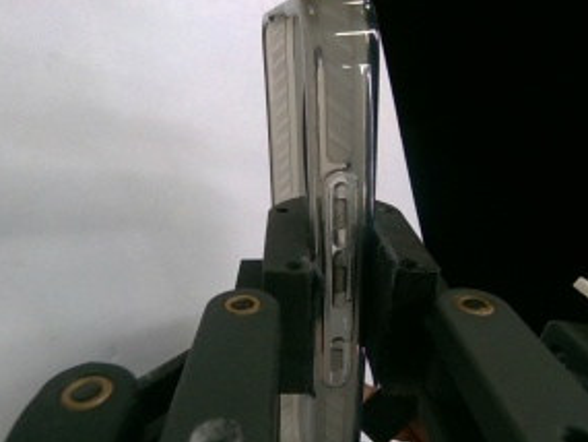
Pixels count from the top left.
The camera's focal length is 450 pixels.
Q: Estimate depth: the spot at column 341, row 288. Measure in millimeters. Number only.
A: 90
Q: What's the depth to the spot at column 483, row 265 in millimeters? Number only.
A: 962
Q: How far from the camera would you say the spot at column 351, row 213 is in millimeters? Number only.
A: 85
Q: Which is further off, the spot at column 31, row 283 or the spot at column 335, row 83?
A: spot at column 31, row 283
